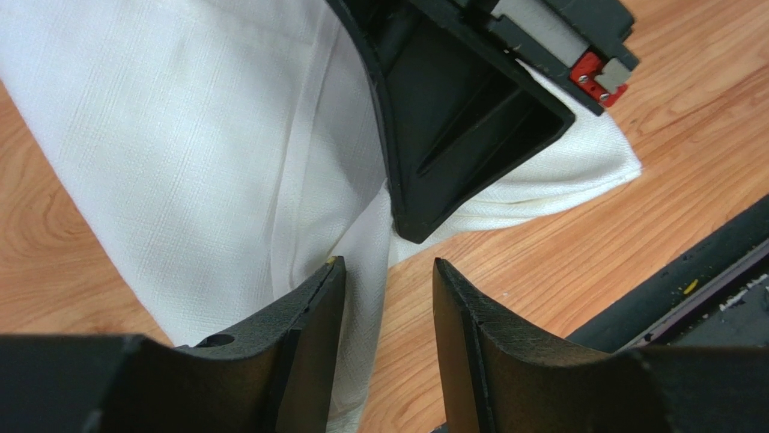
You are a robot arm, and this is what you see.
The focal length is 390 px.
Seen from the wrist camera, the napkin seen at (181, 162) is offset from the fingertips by 3in to the left.
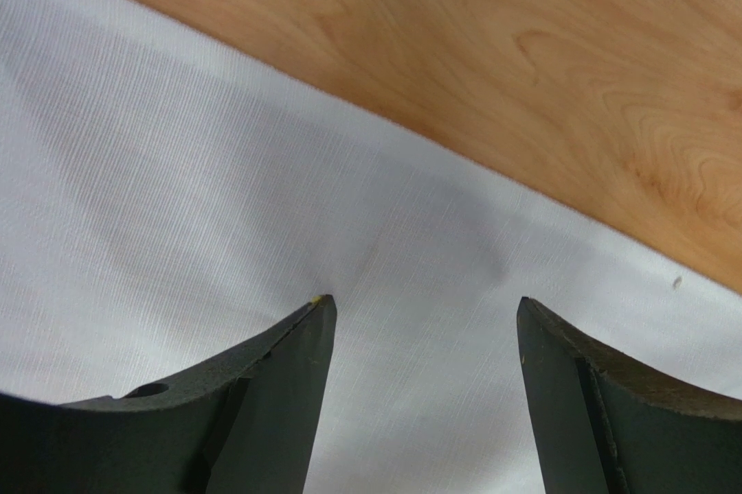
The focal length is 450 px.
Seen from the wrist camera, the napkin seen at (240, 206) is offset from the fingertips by 2in to the left.
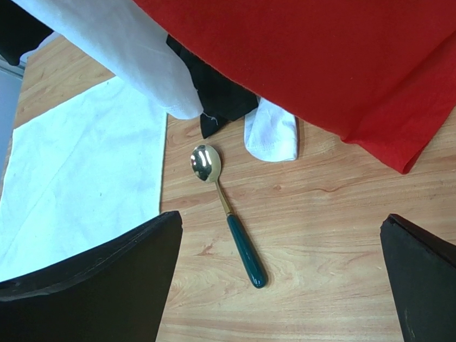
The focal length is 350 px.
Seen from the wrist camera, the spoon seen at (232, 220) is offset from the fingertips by 2in to the left.
